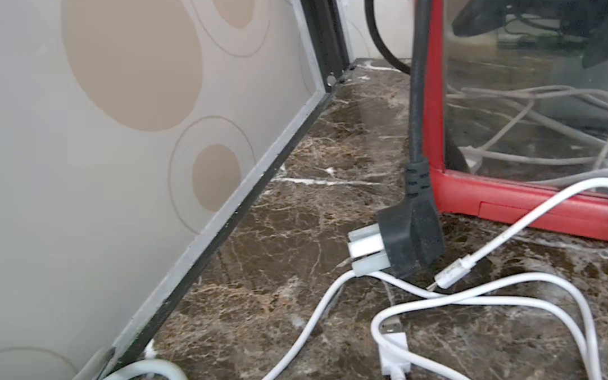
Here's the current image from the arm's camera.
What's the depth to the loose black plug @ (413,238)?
~18.7 centimeters
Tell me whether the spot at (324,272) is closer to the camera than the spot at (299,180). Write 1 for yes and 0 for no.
1
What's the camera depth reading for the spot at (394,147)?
~30.9 centimeters
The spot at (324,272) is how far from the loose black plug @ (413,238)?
~7.3 centimeters
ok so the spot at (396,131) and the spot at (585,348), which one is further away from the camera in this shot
the spot at (396,131)
